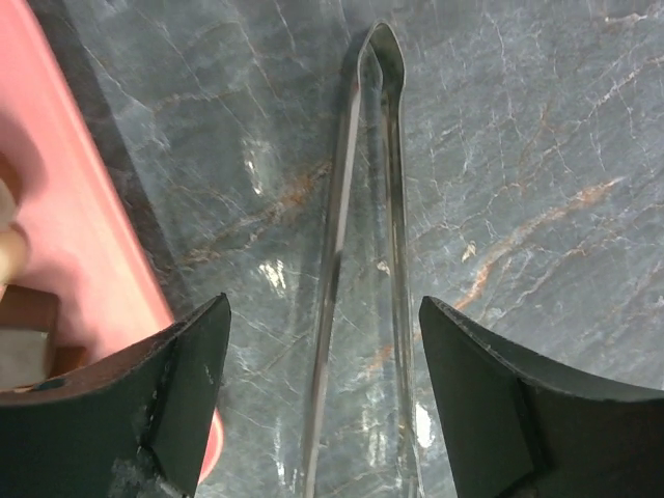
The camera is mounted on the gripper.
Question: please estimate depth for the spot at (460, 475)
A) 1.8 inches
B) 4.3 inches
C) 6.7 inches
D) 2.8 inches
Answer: B

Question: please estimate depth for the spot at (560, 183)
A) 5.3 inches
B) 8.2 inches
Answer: B

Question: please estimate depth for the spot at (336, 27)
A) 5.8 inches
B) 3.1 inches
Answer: A

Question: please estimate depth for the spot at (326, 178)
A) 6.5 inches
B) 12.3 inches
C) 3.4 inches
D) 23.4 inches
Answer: A

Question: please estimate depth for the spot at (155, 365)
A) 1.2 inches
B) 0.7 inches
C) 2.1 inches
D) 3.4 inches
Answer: D

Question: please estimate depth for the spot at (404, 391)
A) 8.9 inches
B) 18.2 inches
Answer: A

